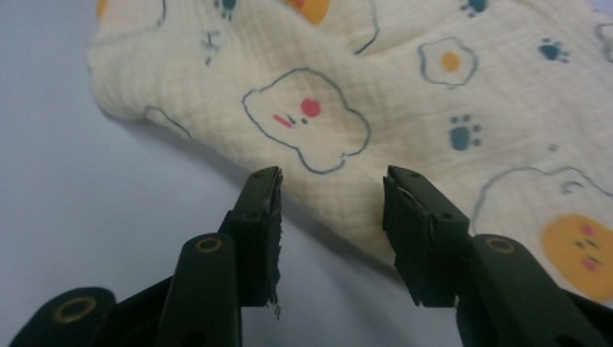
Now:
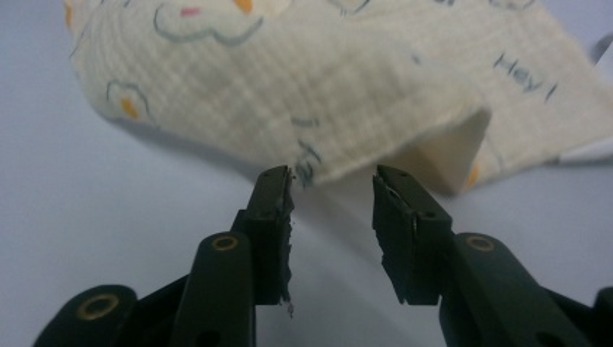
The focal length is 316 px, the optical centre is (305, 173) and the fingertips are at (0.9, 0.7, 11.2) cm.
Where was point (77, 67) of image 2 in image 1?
[95, 63]
